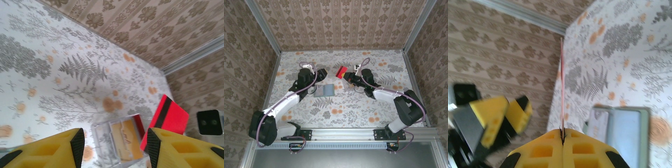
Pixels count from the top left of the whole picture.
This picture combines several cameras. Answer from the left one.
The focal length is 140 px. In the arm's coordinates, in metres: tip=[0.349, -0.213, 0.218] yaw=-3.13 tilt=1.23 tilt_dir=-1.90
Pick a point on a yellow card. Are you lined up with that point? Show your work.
Yellow card: pixel (124, 140)
Where the gripper would land if lowered straight down: (27, 162)
Offset right in the picture ≈ 0.177 m
Offset up in the picture ≈ 0.057 m
Picture right, in the arm's axes = (cos(yaw), sin(yaw)) = (cos(-3.13), sin(-3.13)) = (-1.000, -0.012)
Picture up, in the arm's axes = (-sin(yaw), cos(yaw)) = (0.012, -1.000)
Move = offset right * picture right + offset up * picture up = 0.177 * (-1.000, -0.012) + 0.057 * (0.012, -1.000) = (-0.176, -0.059) m
New position = tip + move = (0.349, -0.213) + (-0.176, -0.059) = (0.173, -0.272) m
Length of the move = sqrt((-0.176)^2 + (-0.059)^2) = 0.186 m
Lined up (within 0.02 m)? 0.186 >= 0.02, so no
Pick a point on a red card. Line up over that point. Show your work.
Red card: pixel (173, 119)
Where the gripper would land if lowered straight down: (27, 162)
Offset right in the picture ≈ 0.119 m
Offset up in the picture ≈ 0.046 m
Picture right, in the arm's axes = (cos(yaw), sin(yaw)) = (cos(-3.13), sin(-3.13)) = (-1.000, -0.012)
Picture up, in the arm's axes = (-sin(yaw), cos(yaw)) = (0.012, -1.000)
Move = offset right * picture right + offset up * picture up = 0.119 * (-1.000, -0.012) + 0.046 * (0.012, -1.000) = (-0.118, -0.047) m
New position = tip + move = (0.349, -0.213) + (-0.118, -0.047) = (0.231, -0.260) m
Length of the move = sqrt((-0.118)^2 + (-0.047)^2) = 0.127 m
Lined up to begin with (within 0.02 m)? 0.127 >= 0.02, so no
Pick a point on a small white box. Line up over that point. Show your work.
Small white box: pixel (209, 122)
Where the gripper would land if lowered straight down: (27, 162)
Offset right in the picture ≈ 0.201 m
Offset up in the picture ≈ 0.055 m
Picture right, in the arm's axes = (cos(yaw), sin(yaw)) = (cos(-3.13), sin(-3.13)) = (-1.000, -0.012)
Picture up, in the arm's axes = (-sin(yaw), cos(yaw)) = (0.012, -1.000)
Move = offset right * picture right + offset up * picture up = 0.201 * (-1.000, -0.012) + 0.055 * (0.012, -1.000) = (-0.200, -0.057) m
New position = tip + move = (0.349, -0.213) + (-0.200, -0.057) = (0.149, -0.270) m
Length of the move = sqrt((-0.200)^2 + (-0.057)^2) = 0.208 m
Lined up to begin with (within 0.02 m)? 0.208 >= 0.02, so no
